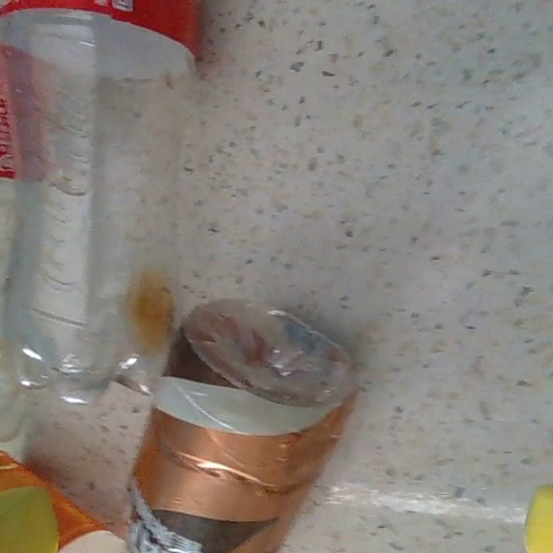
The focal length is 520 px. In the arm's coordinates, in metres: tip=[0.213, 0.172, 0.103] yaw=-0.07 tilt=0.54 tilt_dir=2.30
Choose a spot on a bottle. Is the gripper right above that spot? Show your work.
Bottle: at (97, 73)
Where the gripper would land: (396, 399)
Offset right in the picture ≈ -0.076 m
Offset up in the picture ≈ 0.102 m
Picture right, in the arm's axes = (cos(yaw), sin(yaw)) = (cos(-0.07), sin(-0.07)) = (0.998, -0.070)
Picture up, in the arm's axes = (-sin(yaw), cos(yaw)) = (0.070, 0.998)
Move = offset right × picture right + offset up × picture up = -0.076 × (0.998, -0.070) + 0.102 × (0.070, 0.998) = (-0.069, 0.107) m
New position = tip + move = (0.213, 0.172) + (-0.069, 0.107) = (0.144, 0.279) m
Length of the move = √((-0.069)² + 0.107²) = 0.127 m
Lined up (within 0.02 m)? 0.127 ≥ 0.02, so no
